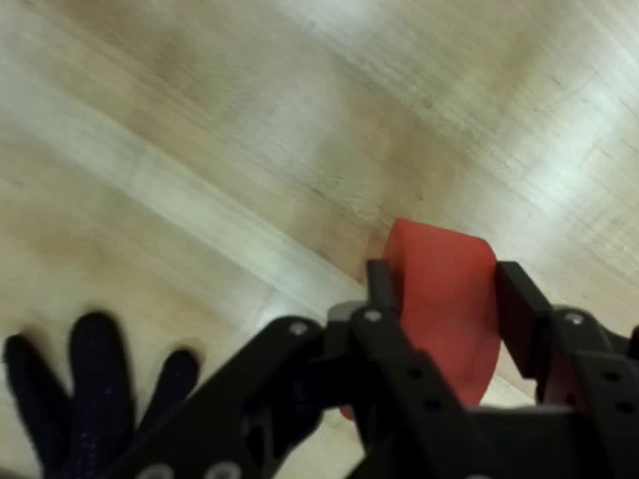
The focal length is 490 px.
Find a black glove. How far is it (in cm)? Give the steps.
Position in the image: (80, 430)
Opposite edges: (20, 416), (197, 363)
Size in the image = √((197 - 20)² + (416 - 363)²) = 185 px
Actual size ≈ 9.3 cm
Distance = focal length · actual size / size in the image = 490 · 9.3 / 185 = 24.6 cm
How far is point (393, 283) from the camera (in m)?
0.17
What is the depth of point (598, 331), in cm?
12.0
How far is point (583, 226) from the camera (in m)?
0.22
